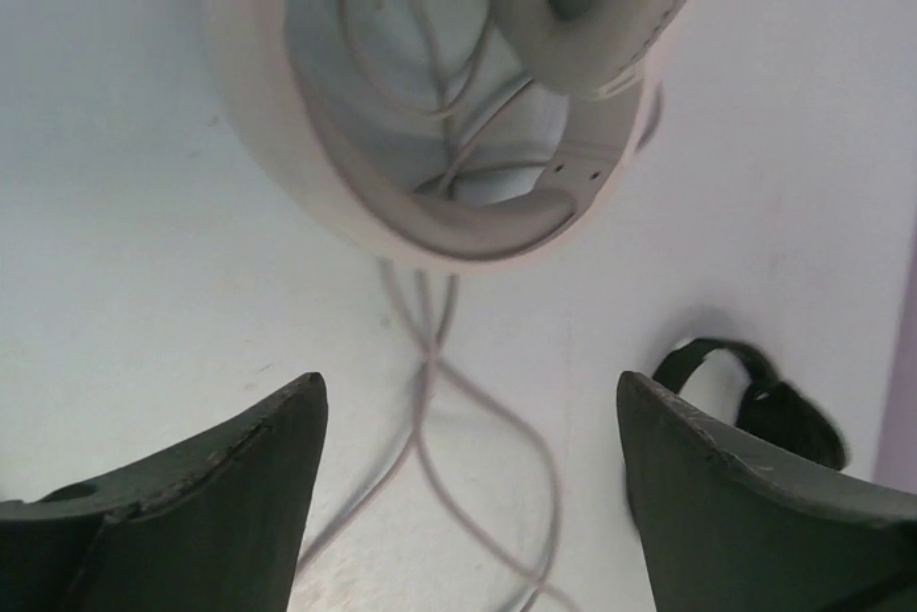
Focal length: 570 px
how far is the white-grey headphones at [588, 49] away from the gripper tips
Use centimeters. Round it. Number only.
16

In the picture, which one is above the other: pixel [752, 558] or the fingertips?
the fingertips

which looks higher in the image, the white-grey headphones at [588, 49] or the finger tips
the white-grey headphones at [588, 49]

